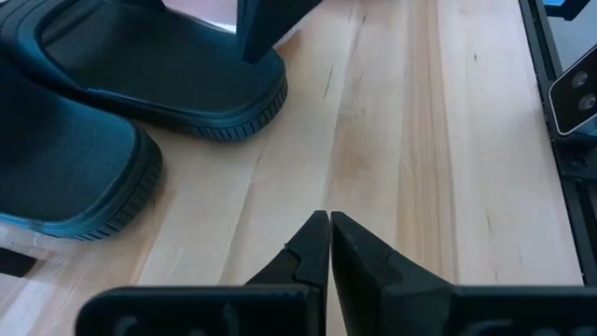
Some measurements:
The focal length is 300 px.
How much distance separates the camera from the spot at pixel [429, 241]? Roughly is fine. Answer: 18 cm
How much distance lies between the black slides at [64, 168] and the spot at pixel [209, 201], point to point? Roughly is fine. Answer: 8 cm
Could you work out the distance between the spot at pixel [429, 241] and the spot at pixel [291, 137]? Roughly is fine. Answer: 11 cm
distance from camera to the spot at pixel [319, 234]? Roughly is fine. Answer: 8 cm
What depth would a depth sensor at the camera report for the black slides at [64, 168]? Roughly is fine. Answer: 17 cm
depth from camera for the spot at pixel [209, 201]
Roughly is fine. Answer: 19 cm
